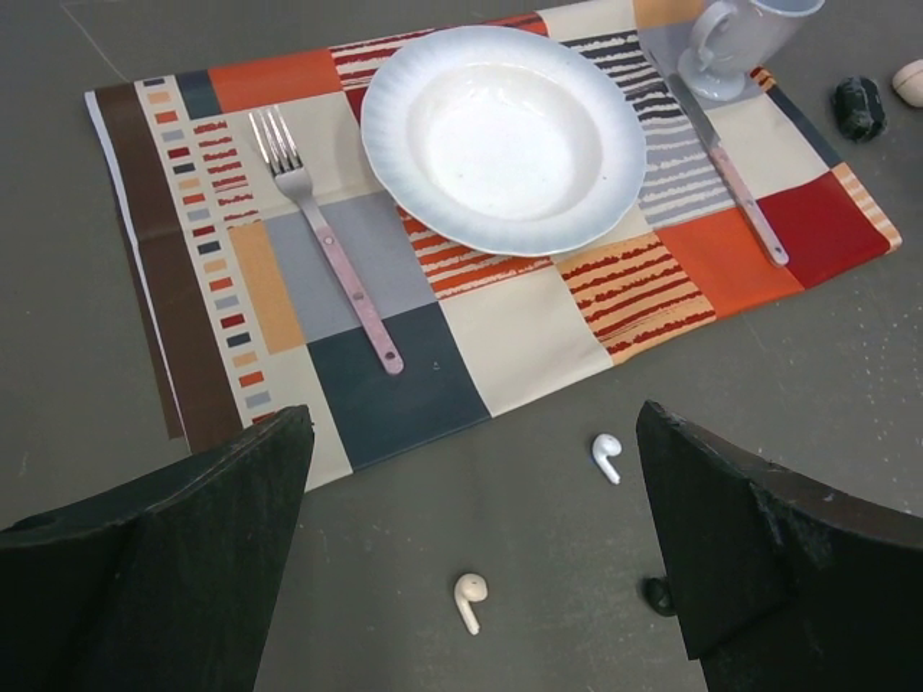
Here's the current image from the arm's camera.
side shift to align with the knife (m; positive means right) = 0.21
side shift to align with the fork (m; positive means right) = -0.09
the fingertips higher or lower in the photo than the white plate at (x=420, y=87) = lower
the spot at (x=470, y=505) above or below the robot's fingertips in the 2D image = below
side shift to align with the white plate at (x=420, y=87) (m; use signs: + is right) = -0.04
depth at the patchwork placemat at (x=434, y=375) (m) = 0.37
